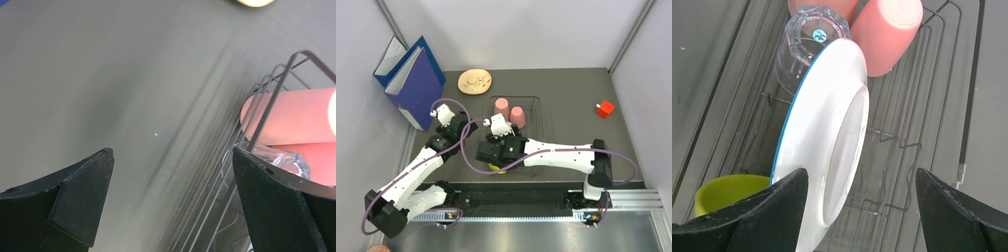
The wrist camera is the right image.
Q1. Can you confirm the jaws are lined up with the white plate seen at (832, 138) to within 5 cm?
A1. Yes.

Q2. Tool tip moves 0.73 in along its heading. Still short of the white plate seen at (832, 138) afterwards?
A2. Yes.

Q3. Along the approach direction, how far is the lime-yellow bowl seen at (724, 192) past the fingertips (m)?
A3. 0.040 m.

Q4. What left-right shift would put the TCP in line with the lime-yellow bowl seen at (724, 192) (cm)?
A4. Left: 14.0 cm.

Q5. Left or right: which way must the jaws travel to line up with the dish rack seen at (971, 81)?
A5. Right.

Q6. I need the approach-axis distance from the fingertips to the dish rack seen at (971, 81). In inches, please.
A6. 11.2 in.

